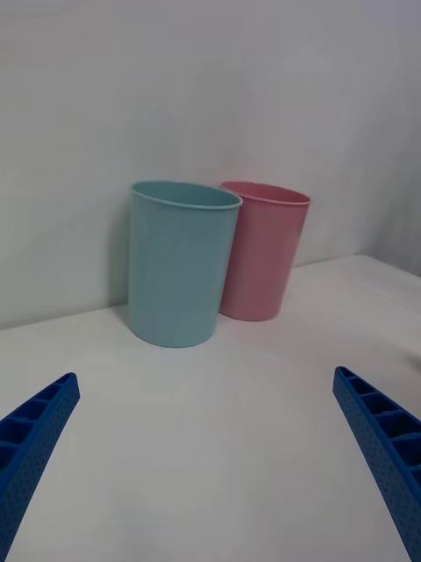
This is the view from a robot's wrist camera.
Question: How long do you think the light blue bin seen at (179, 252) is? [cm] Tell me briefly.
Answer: Somewhere around 26.8 centimeters.

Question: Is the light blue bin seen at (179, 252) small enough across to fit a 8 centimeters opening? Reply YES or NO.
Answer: NO

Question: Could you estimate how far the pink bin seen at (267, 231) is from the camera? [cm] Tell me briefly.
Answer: That's 55.4 centimeters.

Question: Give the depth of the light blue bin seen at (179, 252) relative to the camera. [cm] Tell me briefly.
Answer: 45.7 centimeters from the camera.

